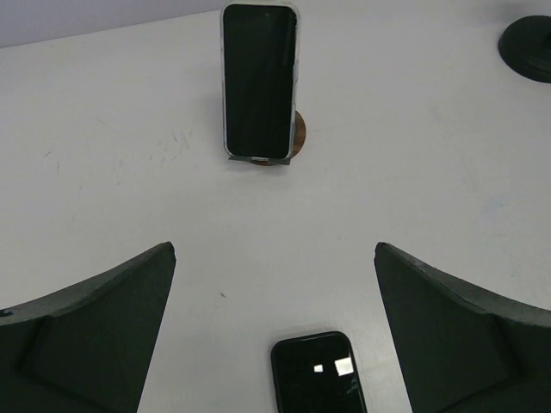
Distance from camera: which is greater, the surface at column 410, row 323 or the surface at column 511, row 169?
surface at column 511, row 169
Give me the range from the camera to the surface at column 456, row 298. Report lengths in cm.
8.5
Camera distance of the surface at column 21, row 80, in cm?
47.1
